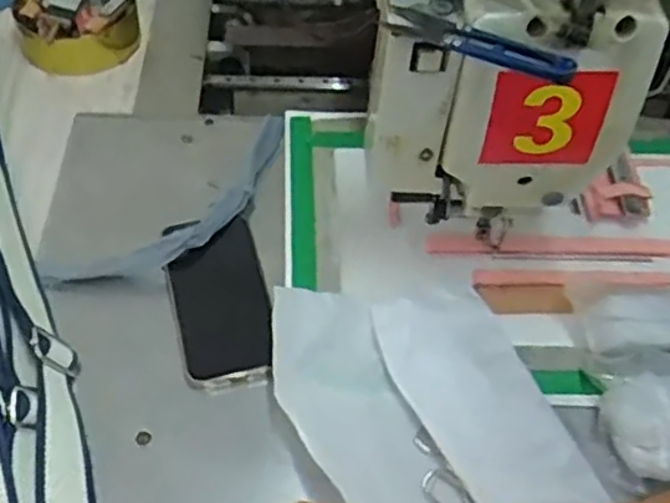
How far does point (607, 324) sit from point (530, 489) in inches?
5.52

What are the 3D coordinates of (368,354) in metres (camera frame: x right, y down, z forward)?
(0.024, 0.074, 0.565)

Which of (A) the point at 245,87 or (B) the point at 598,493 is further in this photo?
(A) the point at 245,87

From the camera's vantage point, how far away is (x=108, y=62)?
77.1 cm

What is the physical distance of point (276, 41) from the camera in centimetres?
82.3

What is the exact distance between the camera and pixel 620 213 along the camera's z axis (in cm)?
67.6

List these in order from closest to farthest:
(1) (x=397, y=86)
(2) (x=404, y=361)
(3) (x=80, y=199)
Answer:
(1) (x=397, y=86) < (2) (x=404, y=361) < (3) (x=80, y=199)

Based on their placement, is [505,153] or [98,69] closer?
[505,153]

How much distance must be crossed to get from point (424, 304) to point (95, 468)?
25.5 centimetres

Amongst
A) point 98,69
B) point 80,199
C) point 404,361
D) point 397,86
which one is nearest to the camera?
point 397,86

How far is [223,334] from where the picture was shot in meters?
0.570

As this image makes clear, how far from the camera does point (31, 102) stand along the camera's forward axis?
719 millimetres

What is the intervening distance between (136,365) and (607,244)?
1.276 ft

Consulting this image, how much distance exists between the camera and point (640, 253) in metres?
0.654

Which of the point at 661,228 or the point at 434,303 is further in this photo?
the point at 661,228

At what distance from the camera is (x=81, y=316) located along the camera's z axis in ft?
1.911

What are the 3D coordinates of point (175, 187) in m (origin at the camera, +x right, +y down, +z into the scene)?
(-0.138, -0.056, 0.672)

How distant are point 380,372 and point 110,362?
0.641 feet

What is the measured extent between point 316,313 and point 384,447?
103 millimetres

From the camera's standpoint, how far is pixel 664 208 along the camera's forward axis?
26.74 inches

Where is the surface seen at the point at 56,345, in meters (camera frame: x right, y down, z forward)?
(-0.196, 0.066, 0.542)

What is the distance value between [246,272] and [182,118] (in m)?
0.189

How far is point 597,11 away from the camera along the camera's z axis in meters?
0.434
